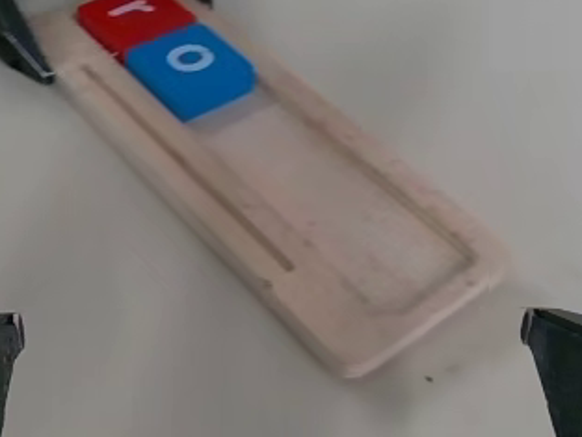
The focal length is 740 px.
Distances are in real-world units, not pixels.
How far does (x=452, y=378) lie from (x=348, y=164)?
0.245 feet

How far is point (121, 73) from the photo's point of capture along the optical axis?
0.24 m

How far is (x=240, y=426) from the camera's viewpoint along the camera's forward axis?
175 mm

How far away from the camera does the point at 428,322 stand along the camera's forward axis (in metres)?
0.19

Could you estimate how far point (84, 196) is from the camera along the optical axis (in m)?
0.22

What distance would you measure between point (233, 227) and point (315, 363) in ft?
0.15

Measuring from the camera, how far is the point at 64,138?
231 mm

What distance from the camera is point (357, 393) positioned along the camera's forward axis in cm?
18.2

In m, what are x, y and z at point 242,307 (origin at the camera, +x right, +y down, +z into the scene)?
(-0.013, 0.024, 0.196)

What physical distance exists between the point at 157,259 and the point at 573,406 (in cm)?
13.3

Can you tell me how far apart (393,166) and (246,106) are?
5.2 cm

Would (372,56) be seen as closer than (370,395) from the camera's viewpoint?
No

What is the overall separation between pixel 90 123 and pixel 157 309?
0.244 ft

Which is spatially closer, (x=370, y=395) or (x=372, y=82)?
(x=370, y=395)

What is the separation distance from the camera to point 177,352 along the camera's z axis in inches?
7.33

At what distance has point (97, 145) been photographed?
229 millimetres

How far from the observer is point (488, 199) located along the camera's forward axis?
0.23m

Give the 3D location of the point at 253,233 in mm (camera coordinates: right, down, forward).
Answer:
(-11, 4, 208)

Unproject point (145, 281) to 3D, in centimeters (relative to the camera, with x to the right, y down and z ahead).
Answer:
(-4.0, 1.7, 19.9)

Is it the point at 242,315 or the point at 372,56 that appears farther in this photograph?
the point at 372,56

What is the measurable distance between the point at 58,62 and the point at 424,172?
0.13m
